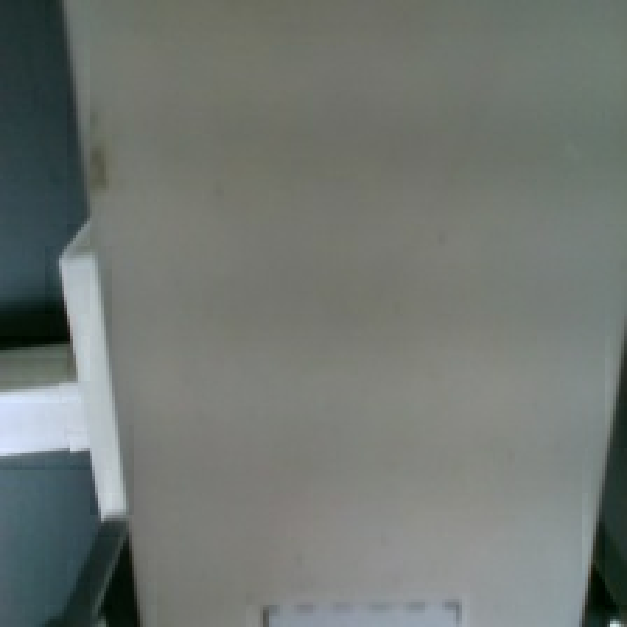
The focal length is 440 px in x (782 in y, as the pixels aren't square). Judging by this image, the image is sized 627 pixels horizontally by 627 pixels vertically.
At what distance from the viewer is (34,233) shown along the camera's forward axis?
22.7cm

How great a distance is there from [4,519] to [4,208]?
0.360 ft

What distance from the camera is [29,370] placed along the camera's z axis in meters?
0.23

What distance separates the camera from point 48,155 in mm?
220

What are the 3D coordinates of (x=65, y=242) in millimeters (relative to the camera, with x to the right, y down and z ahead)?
(-130, -19, 230)

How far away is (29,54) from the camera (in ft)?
0.69

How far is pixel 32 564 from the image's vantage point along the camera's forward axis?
26.8 cm

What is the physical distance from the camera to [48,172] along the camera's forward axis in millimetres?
221

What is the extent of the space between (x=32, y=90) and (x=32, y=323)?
69mm

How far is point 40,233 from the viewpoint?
22.7 cm

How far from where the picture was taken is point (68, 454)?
0.25 meters

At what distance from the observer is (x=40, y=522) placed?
26.3cm

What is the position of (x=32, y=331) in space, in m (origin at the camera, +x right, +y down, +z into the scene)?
(-0.153, 0.007, 0.238)

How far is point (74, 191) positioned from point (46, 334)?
0.161 feet

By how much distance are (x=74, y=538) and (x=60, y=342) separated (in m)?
0.07

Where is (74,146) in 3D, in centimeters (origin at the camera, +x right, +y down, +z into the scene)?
(-12.1, -4.5, 22.0)
